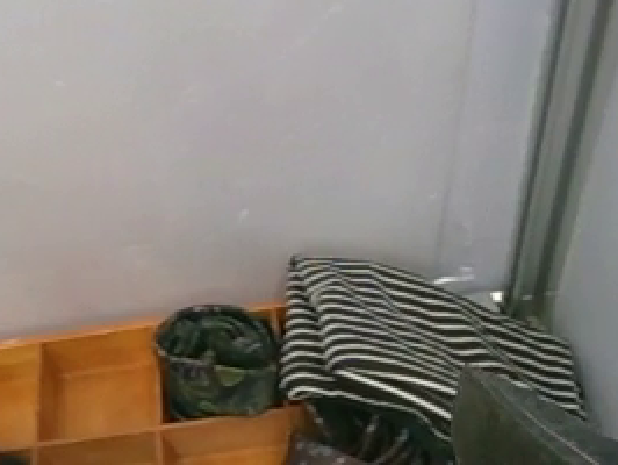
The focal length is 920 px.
camera range to point <414, 403> = 53.6 cm
depth reading for point <29, 254> = 59.4 cm
sensor-to-point <368, 308> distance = 58.2 cm
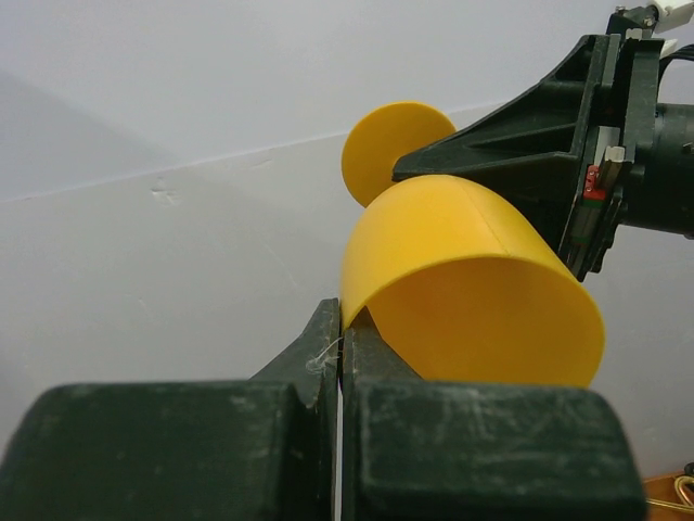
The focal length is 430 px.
camera range to point <439, 197> = 14.2 cm
depth reading for point <471, 175> = 18.5 cm
sensor-to-point <652, 126> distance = 16.2 cm
